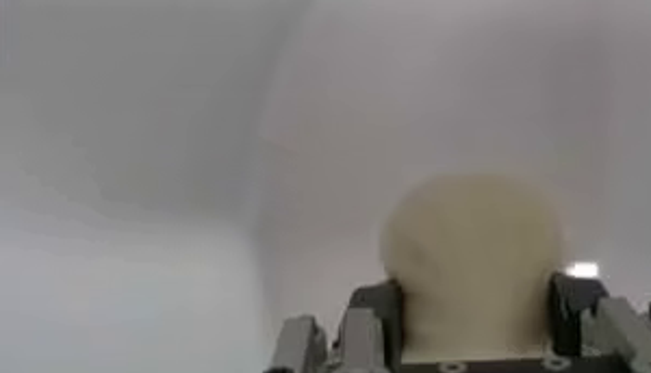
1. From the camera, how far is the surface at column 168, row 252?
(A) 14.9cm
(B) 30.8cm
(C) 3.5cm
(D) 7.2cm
B
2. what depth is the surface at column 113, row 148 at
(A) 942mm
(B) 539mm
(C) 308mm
C
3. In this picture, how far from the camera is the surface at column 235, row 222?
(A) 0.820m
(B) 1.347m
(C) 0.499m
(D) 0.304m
D
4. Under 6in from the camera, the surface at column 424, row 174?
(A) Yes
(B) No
B
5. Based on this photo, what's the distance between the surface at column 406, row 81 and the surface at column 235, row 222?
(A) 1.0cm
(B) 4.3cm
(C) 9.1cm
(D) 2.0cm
C
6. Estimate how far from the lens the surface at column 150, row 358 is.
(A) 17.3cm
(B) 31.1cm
B
